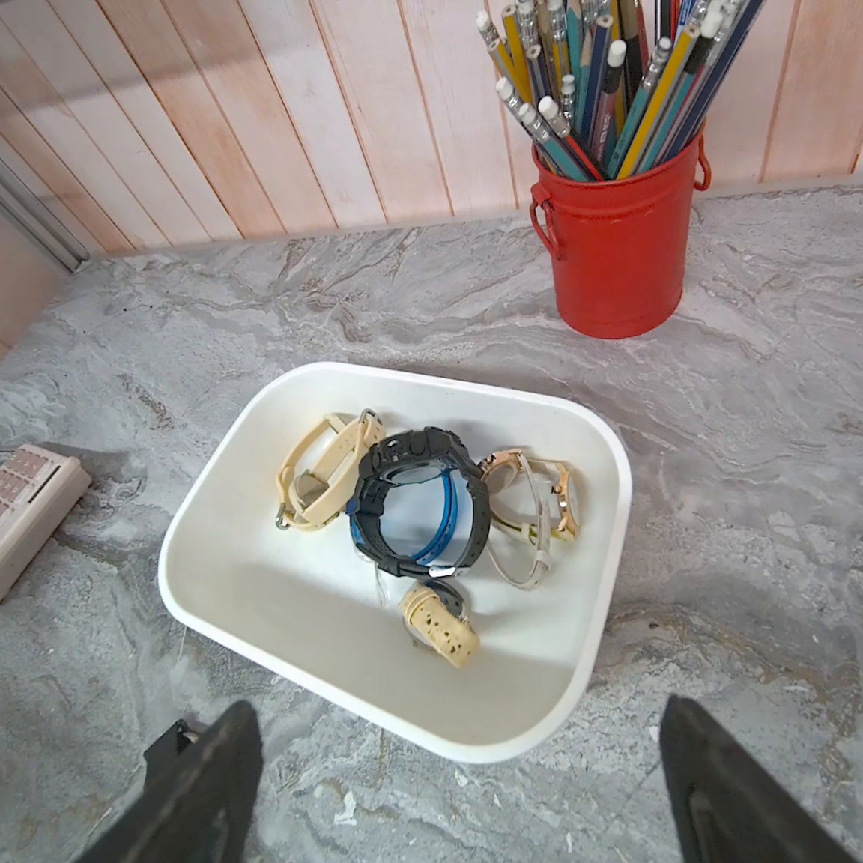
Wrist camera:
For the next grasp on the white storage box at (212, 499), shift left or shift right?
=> left
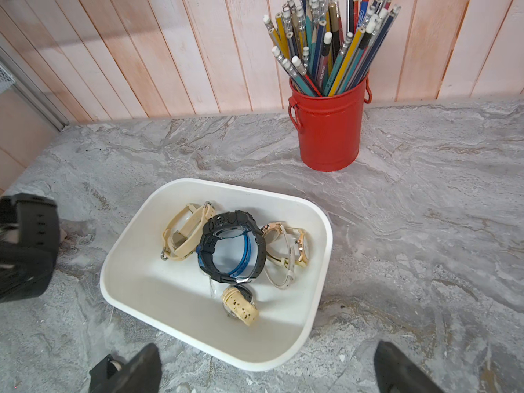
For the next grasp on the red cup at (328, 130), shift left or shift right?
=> right
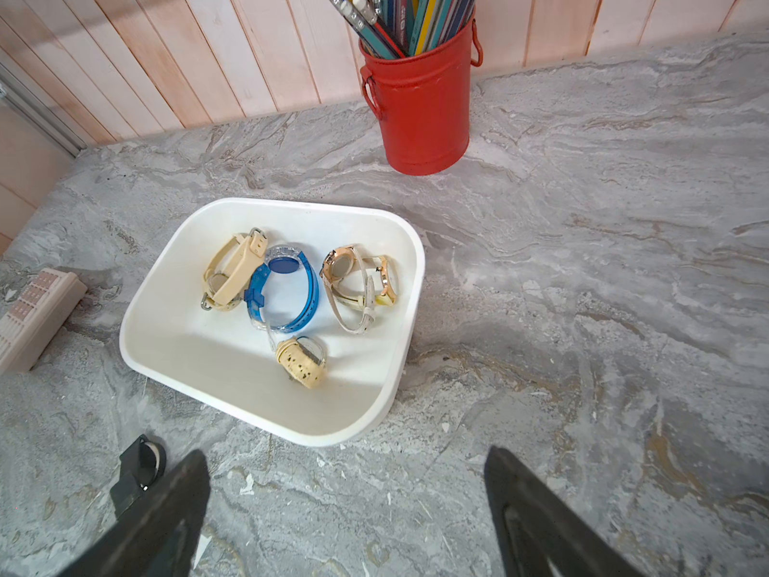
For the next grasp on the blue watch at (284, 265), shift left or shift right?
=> left
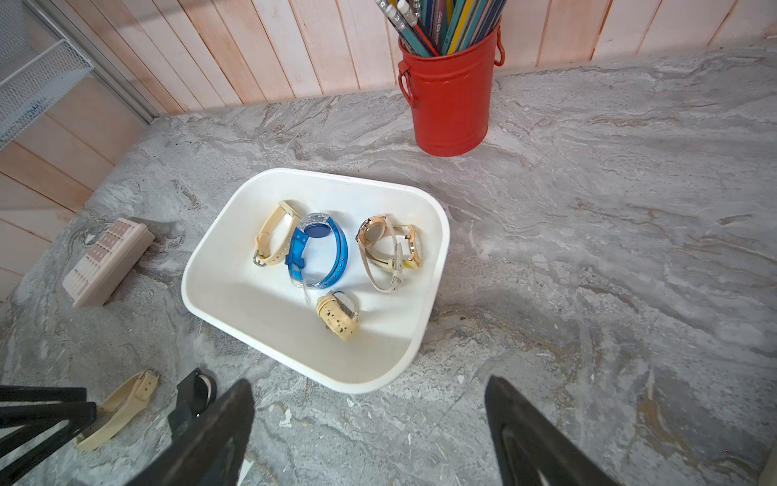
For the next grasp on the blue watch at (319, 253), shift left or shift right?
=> left
